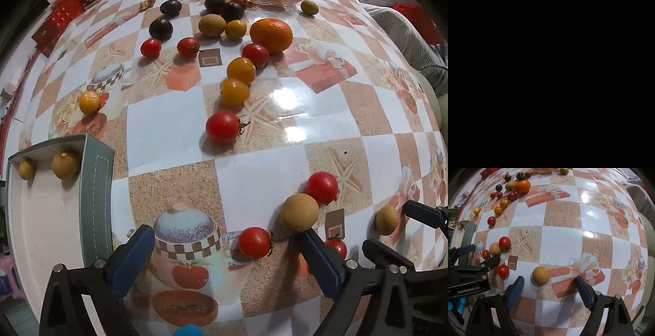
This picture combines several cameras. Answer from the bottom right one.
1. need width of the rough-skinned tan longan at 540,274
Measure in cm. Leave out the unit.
2.5
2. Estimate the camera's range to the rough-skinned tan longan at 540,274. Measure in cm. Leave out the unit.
10.4
